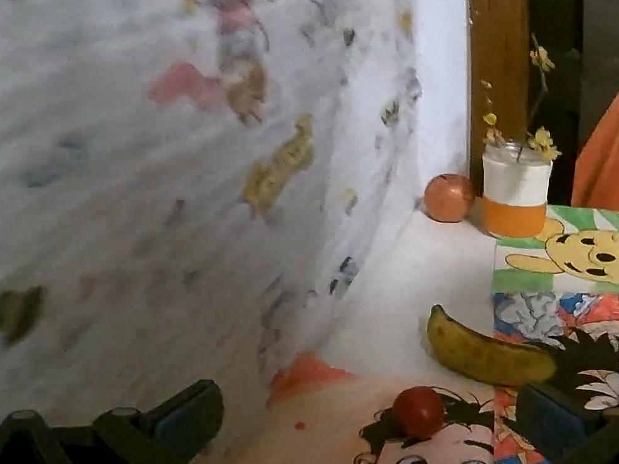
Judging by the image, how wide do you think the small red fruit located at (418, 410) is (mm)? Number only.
29

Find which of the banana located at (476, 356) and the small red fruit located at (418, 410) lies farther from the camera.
banana

